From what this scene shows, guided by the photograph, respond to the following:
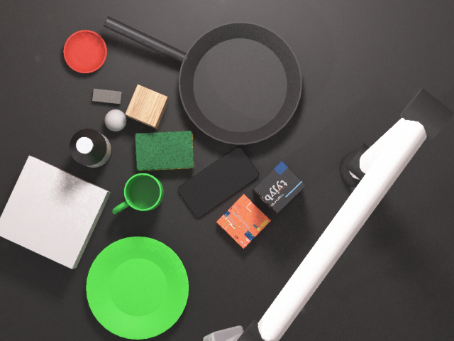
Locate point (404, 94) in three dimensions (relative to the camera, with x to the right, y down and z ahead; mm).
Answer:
(351, -151, 2417)

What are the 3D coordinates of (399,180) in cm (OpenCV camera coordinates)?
(34.1, 1.9, 241.0)

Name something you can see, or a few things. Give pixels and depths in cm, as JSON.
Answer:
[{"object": "ball", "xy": [115, 120], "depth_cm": 237.2}, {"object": "cube", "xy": [147, 106], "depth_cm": 235.3}]

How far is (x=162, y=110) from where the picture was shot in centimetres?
235.7

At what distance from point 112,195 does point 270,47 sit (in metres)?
0.427

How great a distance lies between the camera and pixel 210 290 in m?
2.402

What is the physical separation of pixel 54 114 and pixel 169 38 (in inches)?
10.76

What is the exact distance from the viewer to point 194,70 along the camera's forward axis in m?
2.412

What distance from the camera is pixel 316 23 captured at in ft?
7.946

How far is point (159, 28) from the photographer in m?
2.422

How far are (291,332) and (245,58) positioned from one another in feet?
1.790

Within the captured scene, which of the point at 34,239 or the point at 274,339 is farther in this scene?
the point at 34,239

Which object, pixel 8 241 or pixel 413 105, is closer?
pixel 413 105

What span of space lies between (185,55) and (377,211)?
0.486 metres

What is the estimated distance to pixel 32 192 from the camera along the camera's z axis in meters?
2.338

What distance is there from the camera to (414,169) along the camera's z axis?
2411 millimetres

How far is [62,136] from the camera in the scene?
2.413m
